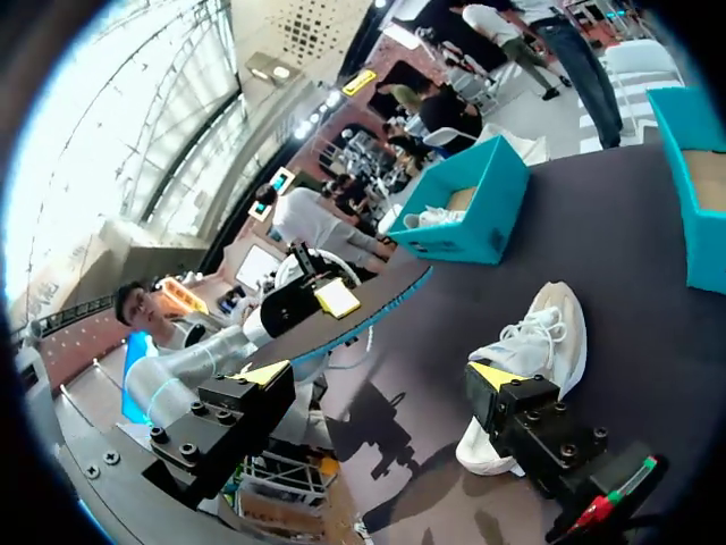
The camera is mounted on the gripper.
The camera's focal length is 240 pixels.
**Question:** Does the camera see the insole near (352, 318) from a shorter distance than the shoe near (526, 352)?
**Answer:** Yes

